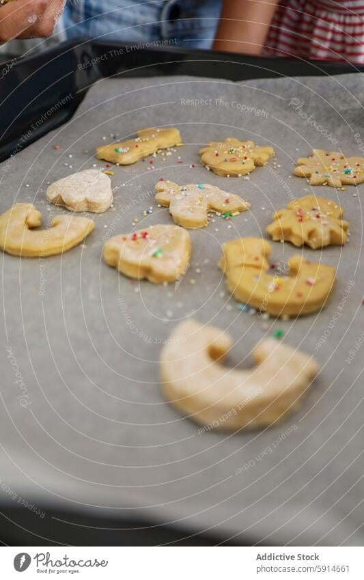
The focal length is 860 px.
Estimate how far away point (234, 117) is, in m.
0.583
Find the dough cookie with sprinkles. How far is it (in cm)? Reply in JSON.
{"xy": [274, 287], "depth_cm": 41.7}
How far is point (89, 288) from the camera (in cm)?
43.0
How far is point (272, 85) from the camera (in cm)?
58.3
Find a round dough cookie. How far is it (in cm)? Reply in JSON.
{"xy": [231, 385], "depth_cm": 37.0}
